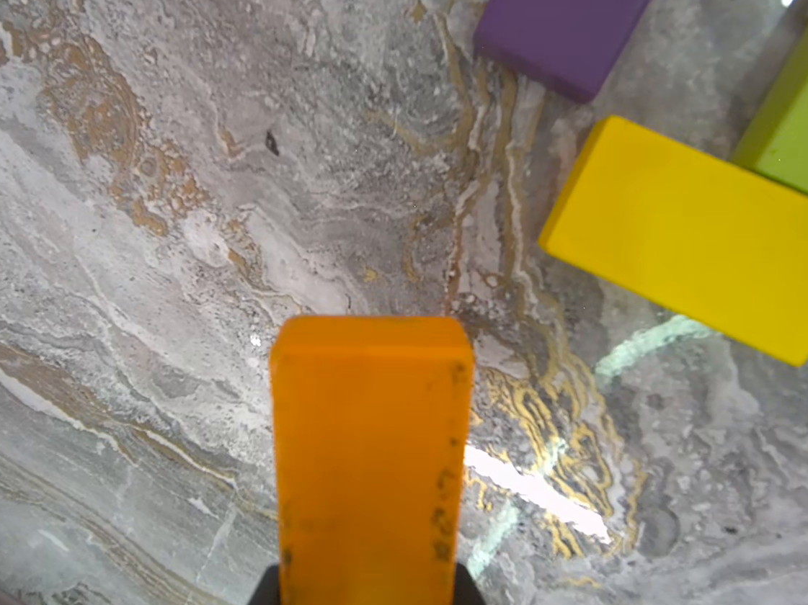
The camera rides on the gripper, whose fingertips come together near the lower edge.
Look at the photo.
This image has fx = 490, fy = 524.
Question: to get to the orange block at (367, 448), which way does the gripper go and how far on each axis
Answer: Right by 0.1 cm; up by 4.1 cm; back by 0.7 cm

